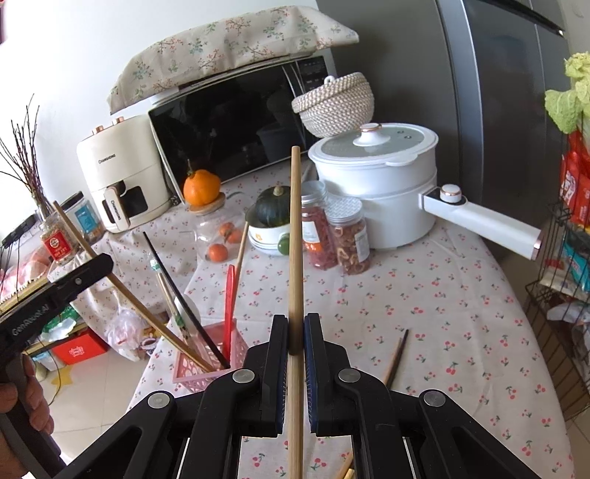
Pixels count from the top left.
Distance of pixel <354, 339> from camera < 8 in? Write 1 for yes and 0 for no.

0

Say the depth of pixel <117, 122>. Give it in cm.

57.0

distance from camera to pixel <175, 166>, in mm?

580

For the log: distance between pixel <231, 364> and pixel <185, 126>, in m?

0.522

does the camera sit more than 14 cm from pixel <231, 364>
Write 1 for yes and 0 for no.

1

